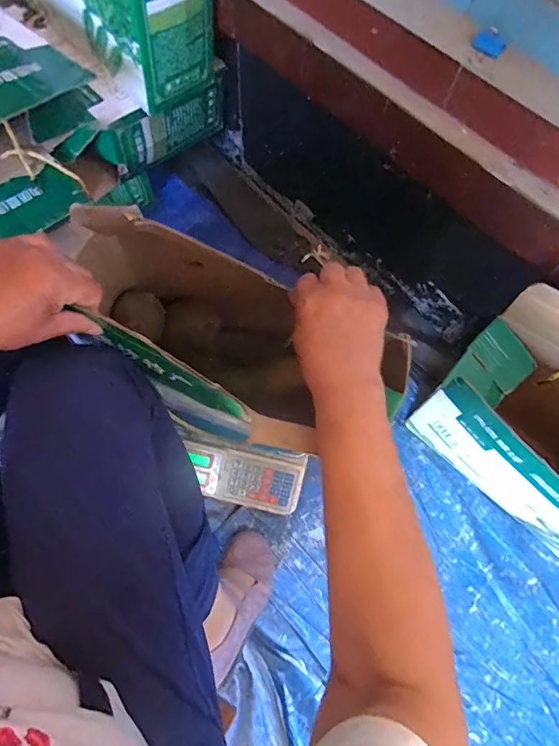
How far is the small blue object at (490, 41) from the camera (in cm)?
47.4
